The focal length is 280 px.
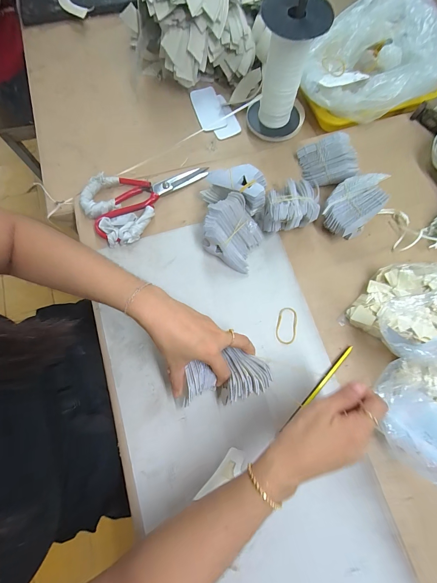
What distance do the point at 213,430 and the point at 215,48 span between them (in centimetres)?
64.7

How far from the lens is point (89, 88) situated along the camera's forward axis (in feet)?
1.856

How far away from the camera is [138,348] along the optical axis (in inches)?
15.87

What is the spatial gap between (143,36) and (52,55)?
0.239 meters

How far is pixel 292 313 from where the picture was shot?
41.8cm

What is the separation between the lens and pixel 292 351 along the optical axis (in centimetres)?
40.5

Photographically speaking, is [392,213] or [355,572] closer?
[355,572]

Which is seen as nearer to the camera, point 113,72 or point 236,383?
point 236,383

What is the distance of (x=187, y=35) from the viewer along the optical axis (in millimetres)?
488

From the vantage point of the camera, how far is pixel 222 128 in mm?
540

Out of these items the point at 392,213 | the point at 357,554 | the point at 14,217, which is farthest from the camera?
the point at 392,213

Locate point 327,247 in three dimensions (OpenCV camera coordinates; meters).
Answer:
(0.180, -0.072, 0.453)

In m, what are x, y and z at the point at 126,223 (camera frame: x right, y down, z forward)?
(-0.146, -0.108, 0.440)

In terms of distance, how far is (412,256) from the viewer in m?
0.435

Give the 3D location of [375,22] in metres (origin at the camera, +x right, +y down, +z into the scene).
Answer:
(0.280, -0.479, 0.491)

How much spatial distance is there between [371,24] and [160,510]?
0.836 meters

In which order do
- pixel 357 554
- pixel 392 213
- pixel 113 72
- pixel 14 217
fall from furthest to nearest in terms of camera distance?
1. pixel 113 72
2. pixel 392 213
3. pixel 357 554
4. pixel 14 217

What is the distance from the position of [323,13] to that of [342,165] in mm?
194

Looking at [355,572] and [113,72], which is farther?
[113,72]

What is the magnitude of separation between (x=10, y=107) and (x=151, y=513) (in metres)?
0.991

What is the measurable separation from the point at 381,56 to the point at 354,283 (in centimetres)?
41.3

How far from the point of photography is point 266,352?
0.404m

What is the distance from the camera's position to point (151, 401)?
1.260ft
